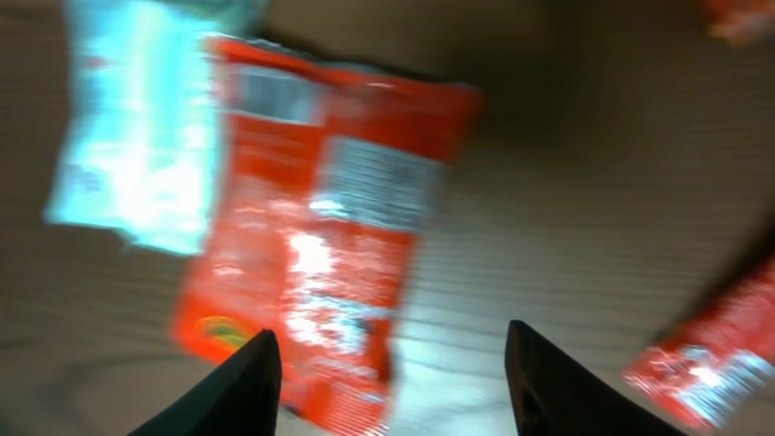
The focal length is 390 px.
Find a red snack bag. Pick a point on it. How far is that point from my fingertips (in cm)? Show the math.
Where the fingertips would meet: at (382, 360), depth ~ 9.5 cm
Red snack bag: at (698, 373), depth ~ 16.2 cm
Forward = object depth - fingertip depth = 16.2 - 9.5 = 6.7 cm
Right of the fingertips ~ 13.1 cm
Down from the fingertips ~ 3.1 cm
Total distance = sqrt(forward**2 + right**2 + down**2) = sqrt(6.7**2 + 13.1**2 + 3.1**2) = 15.0 cm
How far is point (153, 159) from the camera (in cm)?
17.6
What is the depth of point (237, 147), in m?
0.162
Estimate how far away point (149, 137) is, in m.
0.173
